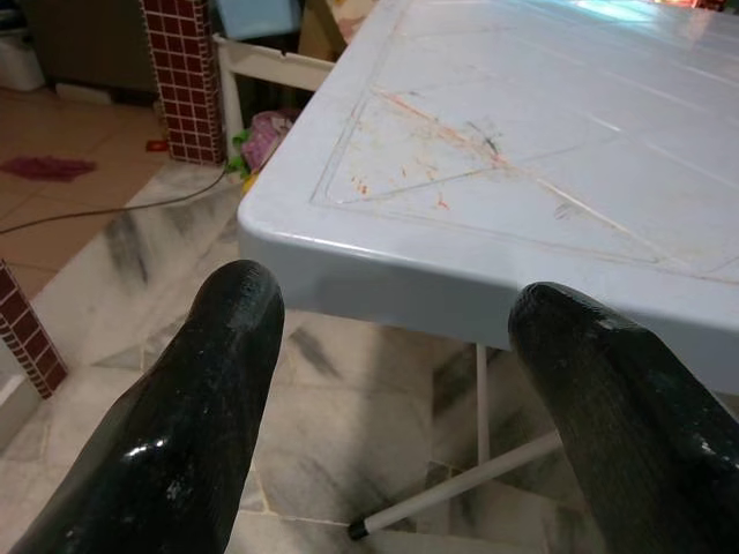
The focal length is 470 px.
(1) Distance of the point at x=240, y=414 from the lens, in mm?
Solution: 72
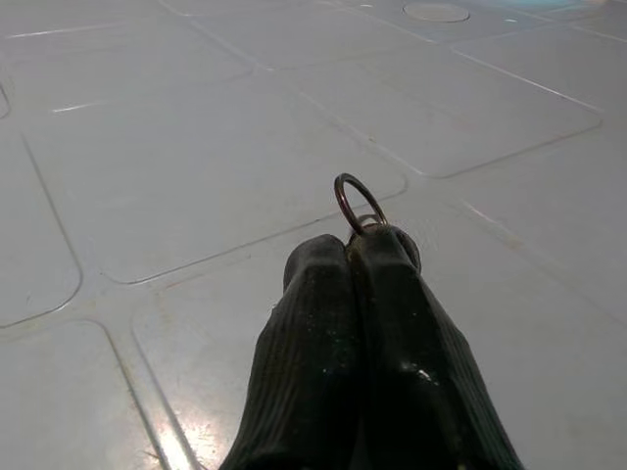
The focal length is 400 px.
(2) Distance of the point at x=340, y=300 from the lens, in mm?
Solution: 69
